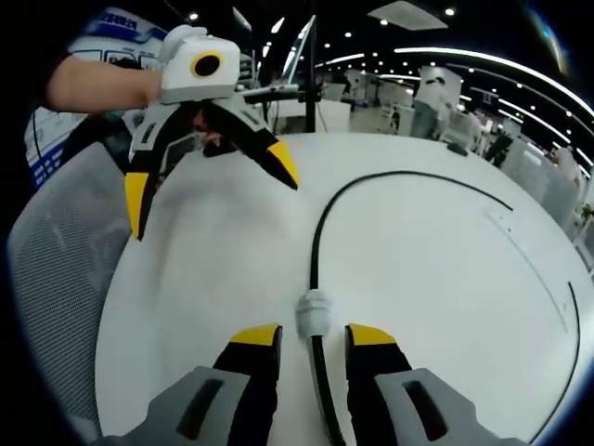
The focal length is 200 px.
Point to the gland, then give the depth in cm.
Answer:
(315, 315), 11.9 cm

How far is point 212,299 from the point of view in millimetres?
142

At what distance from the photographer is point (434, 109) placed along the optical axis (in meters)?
2.258

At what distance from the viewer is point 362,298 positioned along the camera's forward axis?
14.5 cm

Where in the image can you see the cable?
(316, 254)

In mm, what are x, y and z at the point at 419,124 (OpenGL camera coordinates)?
(1982, 1827, -2616)

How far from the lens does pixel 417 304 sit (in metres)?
0.137

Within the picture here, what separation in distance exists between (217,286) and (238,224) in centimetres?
8.4

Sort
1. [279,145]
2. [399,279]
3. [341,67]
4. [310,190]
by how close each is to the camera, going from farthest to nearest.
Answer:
[341,67] → [310,190] → [279,145] → [399,279]

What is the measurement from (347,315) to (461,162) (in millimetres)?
662

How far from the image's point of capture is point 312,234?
0.203 metres

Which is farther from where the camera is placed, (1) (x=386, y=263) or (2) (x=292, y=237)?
(2) (x=292, y=237)

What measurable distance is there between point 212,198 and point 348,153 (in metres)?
0.295

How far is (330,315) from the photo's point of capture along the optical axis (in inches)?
5.33

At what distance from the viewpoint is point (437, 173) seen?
35.6cm

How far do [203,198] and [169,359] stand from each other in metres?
0.226

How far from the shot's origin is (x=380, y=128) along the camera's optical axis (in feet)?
12.427

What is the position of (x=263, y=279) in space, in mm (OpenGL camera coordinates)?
(-35, -41, -160)
